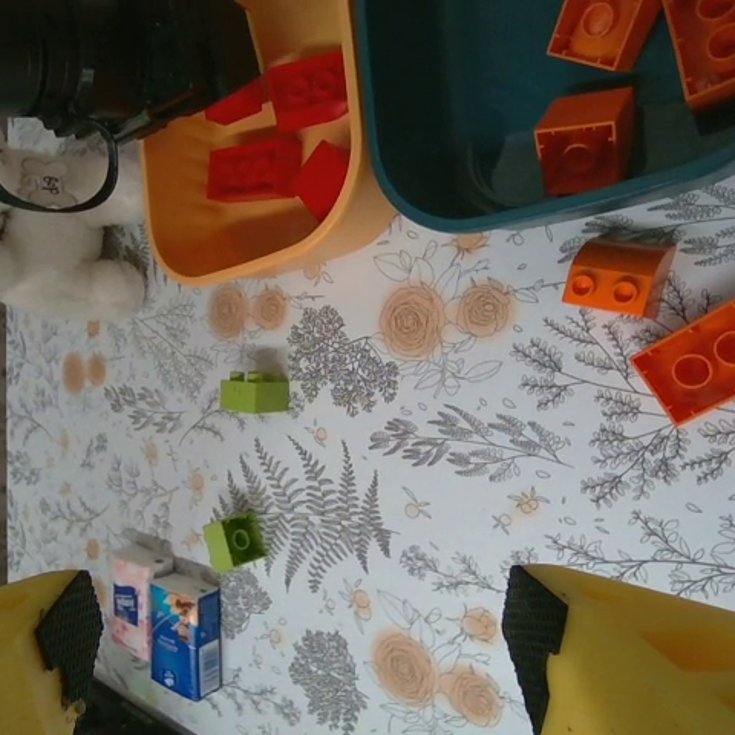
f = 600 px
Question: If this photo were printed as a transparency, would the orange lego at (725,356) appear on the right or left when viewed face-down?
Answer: left

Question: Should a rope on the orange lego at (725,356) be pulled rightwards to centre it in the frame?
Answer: no

